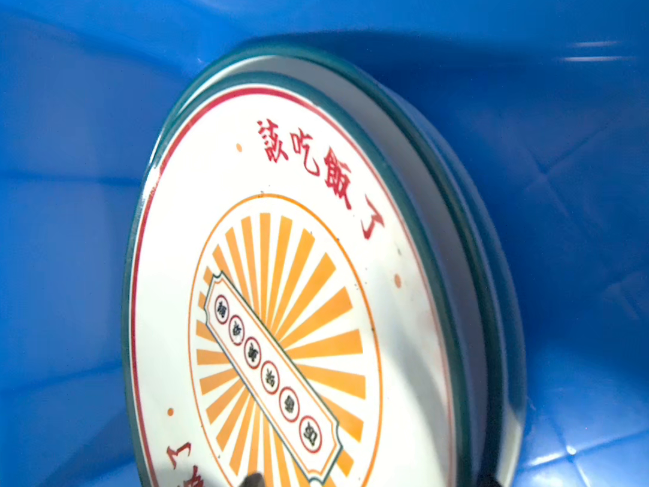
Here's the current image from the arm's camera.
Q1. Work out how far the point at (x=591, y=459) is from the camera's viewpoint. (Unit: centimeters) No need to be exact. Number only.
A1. 11

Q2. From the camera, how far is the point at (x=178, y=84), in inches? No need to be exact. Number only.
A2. 9

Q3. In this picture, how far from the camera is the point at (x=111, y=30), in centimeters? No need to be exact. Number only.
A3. 19

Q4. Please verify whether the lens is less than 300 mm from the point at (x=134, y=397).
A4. yes

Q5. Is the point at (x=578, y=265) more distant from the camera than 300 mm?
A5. no

